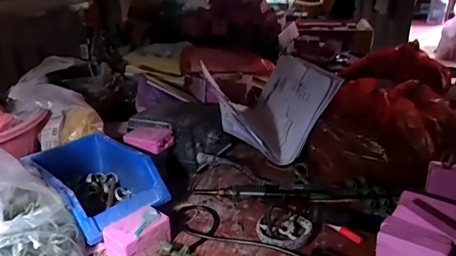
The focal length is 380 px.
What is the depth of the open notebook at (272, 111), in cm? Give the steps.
Opposite edges: (207, 80), (343, 80)
Actual size ≈ 25.0 cm
Apparent size = 343 − 207 = 136 px
Depth = focal length × actual size ÷ apparent size = 380 × 25.0 ÷ 136 = 69.9 cm
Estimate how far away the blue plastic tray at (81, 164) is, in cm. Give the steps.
Opposite edges: (21, 160), (170, 199)
Actual size ≈ 21.4 cm
Apparent size = √((170 − 21)² + (199 − 160)²) = 154 px
Depth = focal length × actual size ÷ apparent size = 380 × 21.4 ÷ 154 = 52.8 cm
